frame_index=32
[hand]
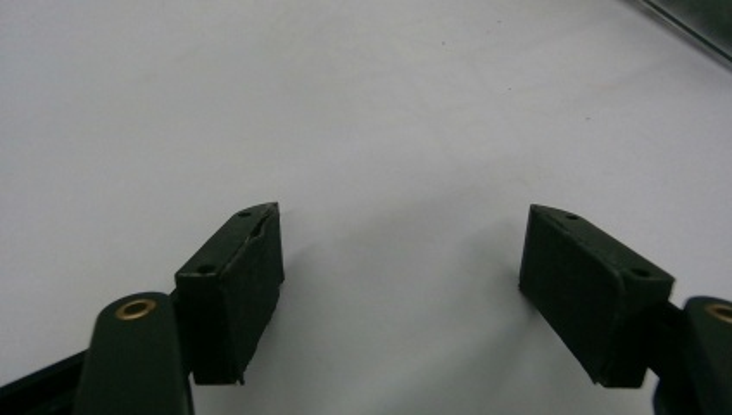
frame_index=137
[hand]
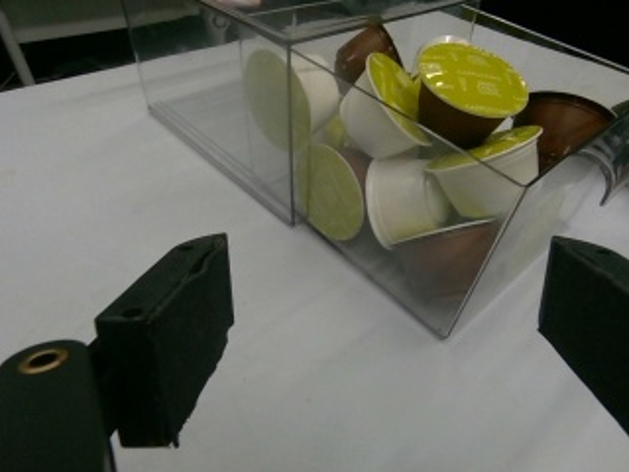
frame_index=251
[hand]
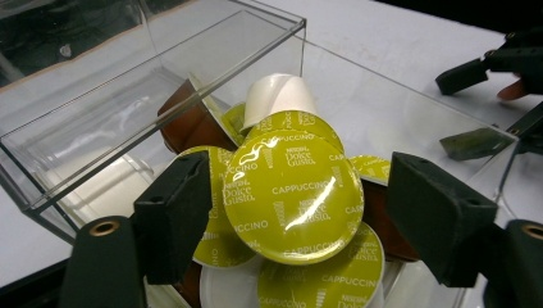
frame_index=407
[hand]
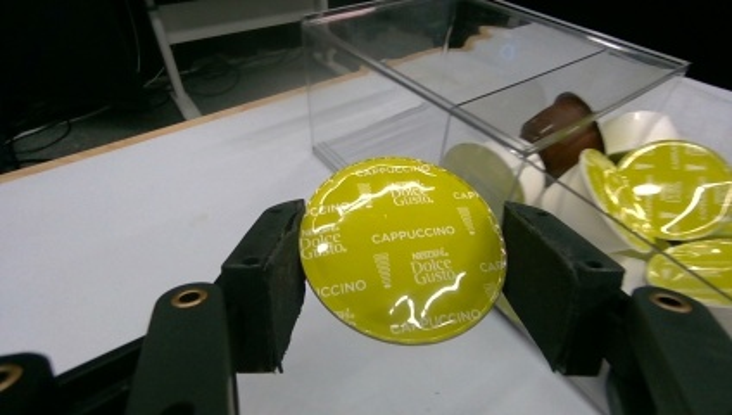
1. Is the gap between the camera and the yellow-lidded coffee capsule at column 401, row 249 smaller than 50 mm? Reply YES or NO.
NO
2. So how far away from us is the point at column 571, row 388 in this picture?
253 mm
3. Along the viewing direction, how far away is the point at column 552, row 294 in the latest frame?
77 mm
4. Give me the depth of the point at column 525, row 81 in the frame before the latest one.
336 mm
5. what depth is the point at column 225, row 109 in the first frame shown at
180 mm
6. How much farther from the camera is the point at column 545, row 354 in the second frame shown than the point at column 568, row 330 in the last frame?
185 mm
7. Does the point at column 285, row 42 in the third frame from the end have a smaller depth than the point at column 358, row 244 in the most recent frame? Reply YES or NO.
NO
